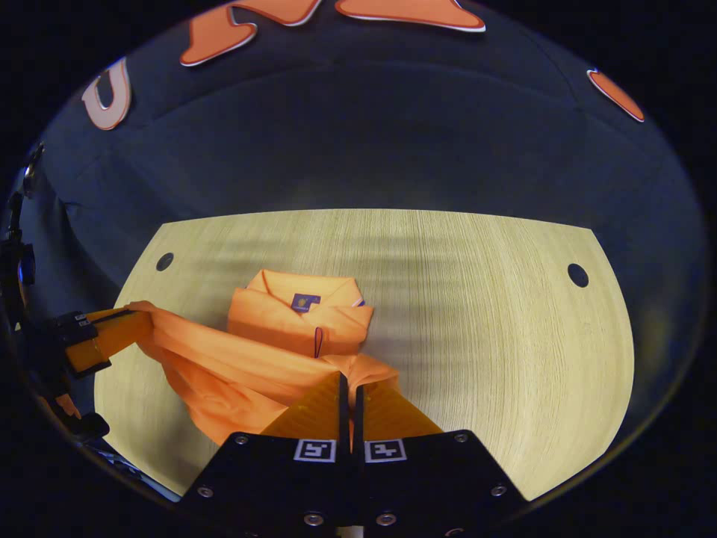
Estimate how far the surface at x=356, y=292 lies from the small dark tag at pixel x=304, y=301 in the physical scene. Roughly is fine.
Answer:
8 centimeters
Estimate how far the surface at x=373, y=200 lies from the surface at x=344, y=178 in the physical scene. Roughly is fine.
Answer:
8 centimeters
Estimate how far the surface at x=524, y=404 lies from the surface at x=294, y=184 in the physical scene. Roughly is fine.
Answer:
52 centimeters
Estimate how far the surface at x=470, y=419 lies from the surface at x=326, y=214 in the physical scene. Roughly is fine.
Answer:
45 centimeters
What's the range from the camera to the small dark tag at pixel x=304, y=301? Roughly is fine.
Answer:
33 centimeters
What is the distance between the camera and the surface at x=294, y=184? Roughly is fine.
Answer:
39 centimeters
